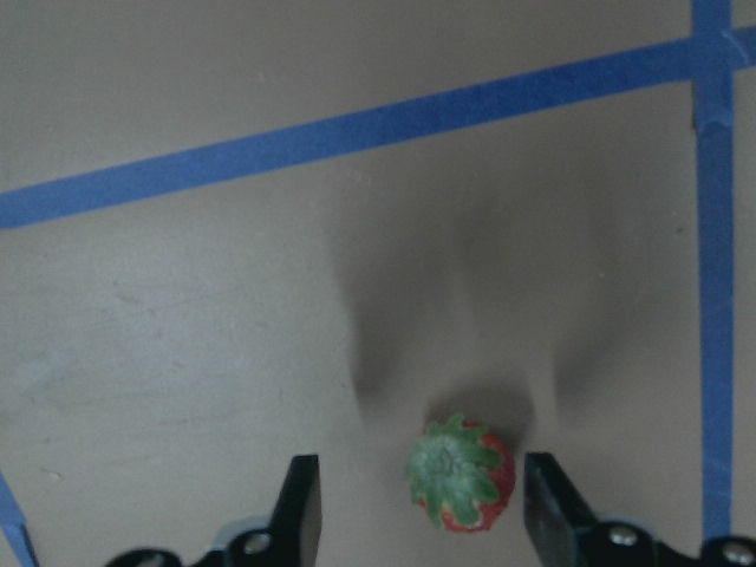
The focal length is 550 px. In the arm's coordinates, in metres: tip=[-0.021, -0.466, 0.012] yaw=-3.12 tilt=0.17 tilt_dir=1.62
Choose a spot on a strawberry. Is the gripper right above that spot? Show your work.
Strawberry: at (461, 467)
Going straight down, the gripper lands at: (421, 482)
Gap right in the image: about 0.010 m
Gap up in the image: about 0.007 m
Image right, in the arm's axes = (cos(yaw), sin(yaw)) = (cos(-3.12), sin(-3.12)) = (-1.000, -0.022)
Image up, in the arm's axes = (-sin(yaw), cos(yaw)) = (0.022, -1.000)
Move = gap right * image right + gap up * image up = 0.010 * (-1.000, -0.022) + 0.007 * (0.022, -1.000) = (-0.010, -0.007) m
Goal = tip + move = (-0.021, -0.466) + (-0.010, -0.007) = (-0.031, -0.473) m
Distance to move = sqrt((-0.010)^2 + (-0.007)^2) = 0.012 m
Lined up (within 0.02 m)? 0.012 < 0.02, so yes
